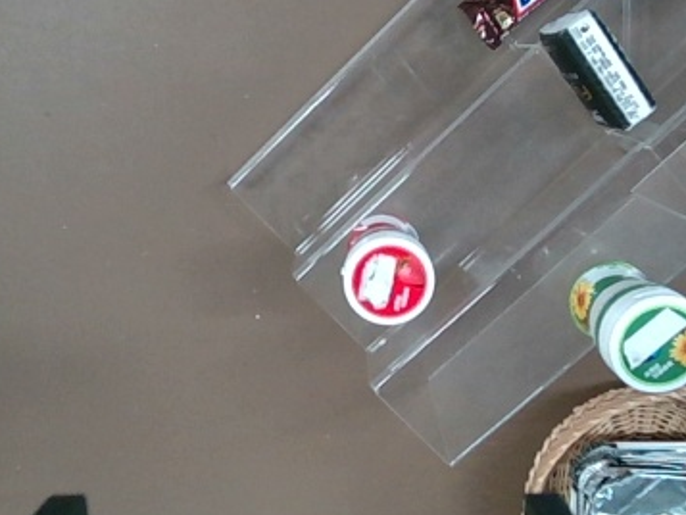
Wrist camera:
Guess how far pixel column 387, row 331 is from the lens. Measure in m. It's 0.573 m away.
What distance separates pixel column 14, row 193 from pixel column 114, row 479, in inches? I'd say 9.9 in.
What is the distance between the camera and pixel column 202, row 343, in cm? Somewhere near 61.9 cm.
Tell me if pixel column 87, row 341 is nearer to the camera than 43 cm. no
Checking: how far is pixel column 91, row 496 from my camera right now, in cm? Approximately 68.5 cm.
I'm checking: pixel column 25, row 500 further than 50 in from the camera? no
